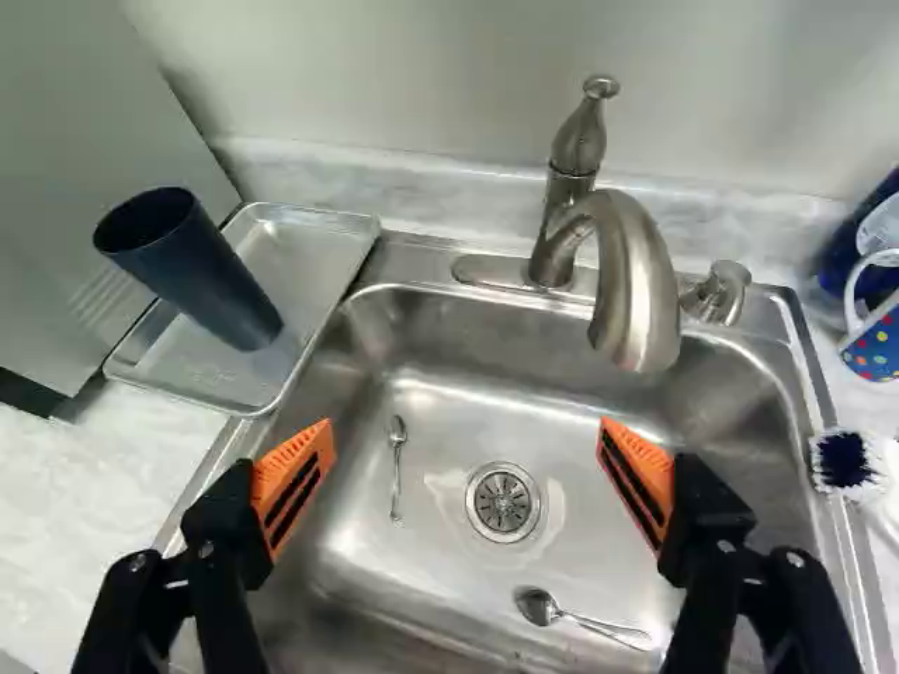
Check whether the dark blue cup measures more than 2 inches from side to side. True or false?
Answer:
true
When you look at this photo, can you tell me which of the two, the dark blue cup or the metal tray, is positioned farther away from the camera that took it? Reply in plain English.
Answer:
Of the dark blue cup and the metal tray, the one sitting further away is the metal tray.
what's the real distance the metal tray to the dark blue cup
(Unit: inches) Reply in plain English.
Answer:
Going straight from the metal tray to the dark blue cup covers 6.4 inches.
